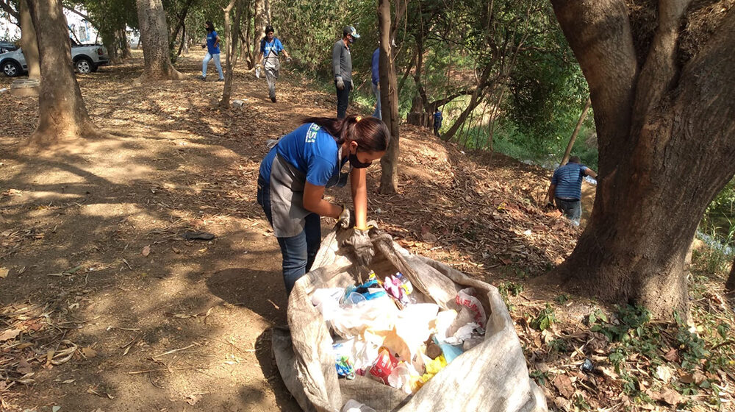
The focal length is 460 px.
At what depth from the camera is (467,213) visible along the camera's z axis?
17.5 ft

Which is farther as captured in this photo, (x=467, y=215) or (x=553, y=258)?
(x=467, y=215)

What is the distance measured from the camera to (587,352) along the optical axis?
2.90 metres

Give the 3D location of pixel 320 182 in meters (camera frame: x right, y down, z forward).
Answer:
(-0.25, -0.13, 2.45)

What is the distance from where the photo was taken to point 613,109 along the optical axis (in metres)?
3.13

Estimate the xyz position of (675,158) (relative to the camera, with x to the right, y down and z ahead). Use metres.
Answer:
(1.88, -0.29, 2.79)

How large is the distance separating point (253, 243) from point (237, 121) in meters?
4.76

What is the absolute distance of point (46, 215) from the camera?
4492 millimetres

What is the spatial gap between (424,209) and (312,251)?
231cm

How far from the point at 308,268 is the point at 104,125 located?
21.0 ft

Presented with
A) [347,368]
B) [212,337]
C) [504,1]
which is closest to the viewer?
[347,368]

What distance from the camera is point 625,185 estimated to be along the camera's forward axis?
3018 mm

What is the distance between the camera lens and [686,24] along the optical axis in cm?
283

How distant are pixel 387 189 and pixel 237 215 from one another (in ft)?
5.67

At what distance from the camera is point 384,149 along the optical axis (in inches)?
96.7

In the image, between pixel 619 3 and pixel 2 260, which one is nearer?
pixel 619 3

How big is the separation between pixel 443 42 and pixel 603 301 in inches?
334

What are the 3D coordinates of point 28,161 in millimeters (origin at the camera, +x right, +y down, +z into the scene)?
(-4263, -559, 5754)

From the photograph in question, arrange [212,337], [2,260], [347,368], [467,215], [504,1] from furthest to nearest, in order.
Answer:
[504,1]
[467,215]
[2,260]
[212,337]
[347,368]

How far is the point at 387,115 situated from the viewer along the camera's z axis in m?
4.78

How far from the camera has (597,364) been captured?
9.25 ft

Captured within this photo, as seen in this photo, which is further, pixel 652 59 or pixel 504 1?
pixel 504 1

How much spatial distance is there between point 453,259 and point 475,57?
7.30 meters
